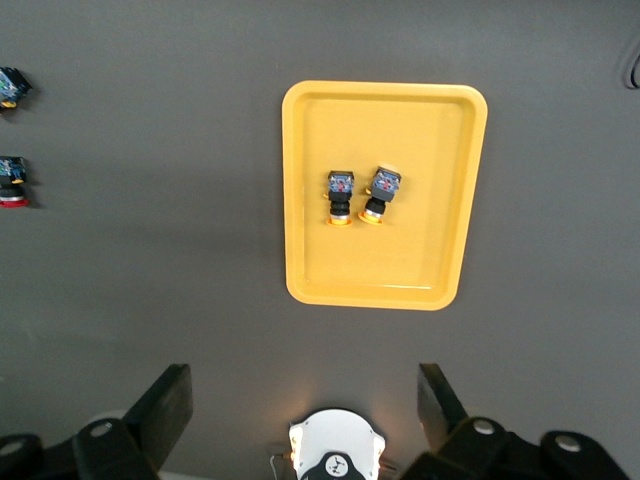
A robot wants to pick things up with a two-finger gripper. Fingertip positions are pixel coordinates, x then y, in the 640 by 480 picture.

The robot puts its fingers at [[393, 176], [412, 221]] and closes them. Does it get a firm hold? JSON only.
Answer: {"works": false, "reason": "finger_hits_object"}

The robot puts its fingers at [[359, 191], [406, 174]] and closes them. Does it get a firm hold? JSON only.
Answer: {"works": true}

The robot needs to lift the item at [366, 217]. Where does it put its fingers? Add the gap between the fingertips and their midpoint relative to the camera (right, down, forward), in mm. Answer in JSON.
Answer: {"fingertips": [[359, 186], [395, 200]], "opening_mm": 57, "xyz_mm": [80, -70, 564]}

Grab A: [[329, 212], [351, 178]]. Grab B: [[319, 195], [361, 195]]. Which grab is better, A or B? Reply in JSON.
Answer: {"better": "B", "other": "too_narrow"}

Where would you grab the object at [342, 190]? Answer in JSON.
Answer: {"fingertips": [[323, 195], [357, 197]]}

